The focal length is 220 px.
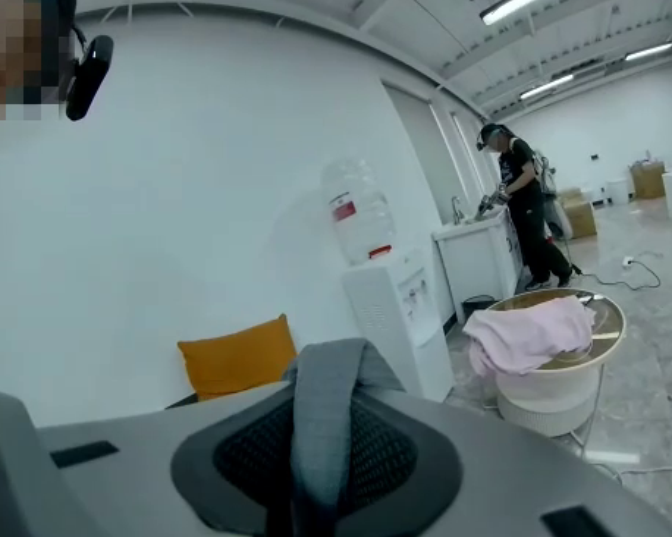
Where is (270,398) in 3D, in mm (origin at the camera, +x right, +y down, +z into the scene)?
(-28, 56, 84)

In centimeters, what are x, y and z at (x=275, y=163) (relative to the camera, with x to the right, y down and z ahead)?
(-28.6, -50.4, 98.3)

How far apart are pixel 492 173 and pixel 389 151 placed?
341.3 cm

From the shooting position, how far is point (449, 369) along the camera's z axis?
1.068 metres

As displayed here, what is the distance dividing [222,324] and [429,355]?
900 millimetres

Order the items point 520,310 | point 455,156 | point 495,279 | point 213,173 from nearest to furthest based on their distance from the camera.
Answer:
point 520,310, point 213,173, point 495,279, point 455,156

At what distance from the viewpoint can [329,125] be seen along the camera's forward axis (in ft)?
4.061

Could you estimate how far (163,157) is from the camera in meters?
0.693

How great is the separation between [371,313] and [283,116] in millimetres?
1121

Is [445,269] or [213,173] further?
[445,269]

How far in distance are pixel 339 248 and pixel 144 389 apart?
1.026m

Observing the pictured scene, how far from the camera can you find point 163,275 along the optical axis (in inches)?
25.91

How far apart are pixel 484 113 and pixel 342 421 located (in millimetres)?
6211

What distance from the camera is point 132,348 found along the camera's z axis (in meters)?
0.557

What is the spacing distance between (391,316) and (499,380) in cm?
56.5

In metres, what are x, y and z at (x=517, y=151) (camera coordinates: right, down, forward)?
(1.398, -0.898, 1.342)

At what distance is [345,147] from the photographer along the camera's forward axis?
1280 mm

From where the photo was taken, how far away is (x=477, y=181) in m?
3.063

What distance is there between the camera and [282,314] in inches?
32.82

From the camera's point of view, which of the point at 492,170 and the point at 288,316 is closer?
the point at 288,316

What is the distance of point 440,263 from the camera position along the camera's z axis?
171.5 centimetres

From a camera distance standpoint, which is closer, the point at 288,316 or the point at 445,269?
the point at 288,316

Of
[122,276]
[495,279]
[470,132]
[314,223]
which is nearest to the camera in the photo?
[122,276]
